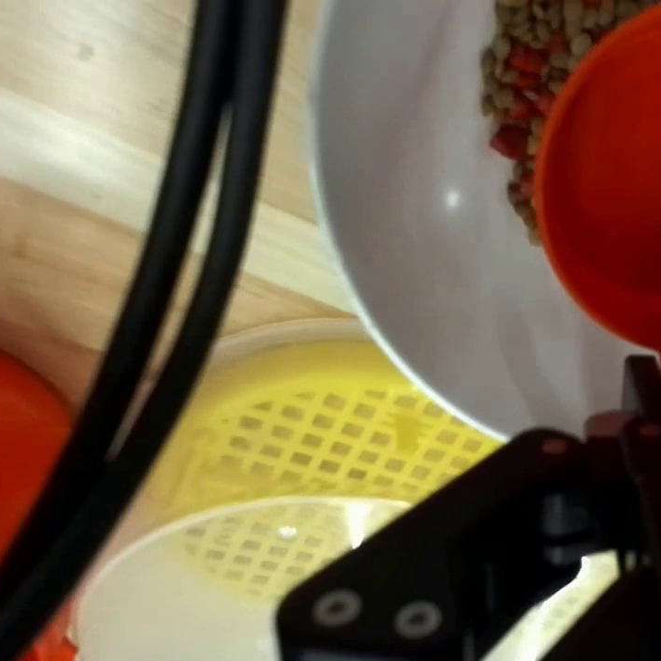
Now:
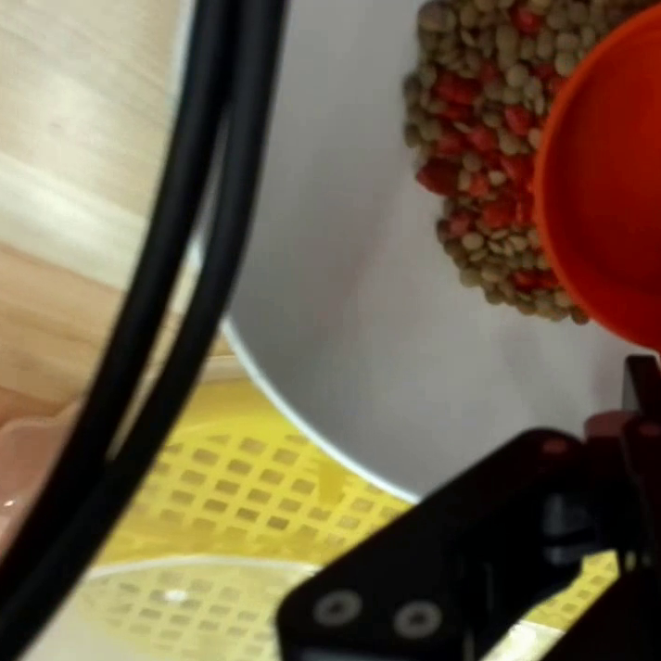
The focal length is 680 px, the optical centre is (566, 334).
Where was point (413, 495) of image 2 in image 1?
[492, 432]
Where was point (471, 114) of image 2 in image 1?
[538, 82]
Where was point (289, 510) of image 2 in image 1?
[368, 461]
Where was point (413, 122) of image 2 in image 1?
[488, 92]
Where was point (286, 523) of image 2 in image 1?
[364, 473]
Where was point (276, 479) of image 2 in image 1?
[356, 432]
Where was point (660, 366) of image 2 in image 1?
on the gripper
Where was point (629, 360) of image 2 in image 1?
on the gripper
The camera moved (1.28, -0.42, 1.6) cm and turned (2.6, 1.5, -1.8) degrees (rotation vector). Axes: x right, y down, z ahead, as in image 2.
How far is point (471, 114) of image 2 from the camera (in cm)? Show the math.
In image 1: (538, 82)
Lens distortion: small
Without the rotation = (538, 82) rotated by (-2.6, -1.5, 1.8) degrees = (528, 115)
Parallax in x = 528 - 471 = 57 px
Pixels from centre = 528 - 566 = -38 px
Depth = (focal length · move right - pixels from centre · move ahead) / parallax = (680 · 1.28 - (-38) · 1.6) / 57 = (870.4 - (-60.8)) / 57 = 931.2 / 57 = 16.3 cm
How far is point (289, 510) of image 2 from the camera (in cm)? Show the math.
In image 1: (368, 461)
Lens distortion: small
Without the rotation = (368, 461) rotated by (-2.6, -1.5, 1.8) degrees = (342, 488)
Parallax in x = 342 - 289 = 53 px
Pixels from centre = 342 - 566 = -224 px
Depth = (focal length · move right - pixels from centre · move ahead) / parallax = (680 · 1.28 - (-224) · 1.6) / 53 = (870.4 - (-358.4)) / 53 = 1228.8 / 53 = 23.2 cm
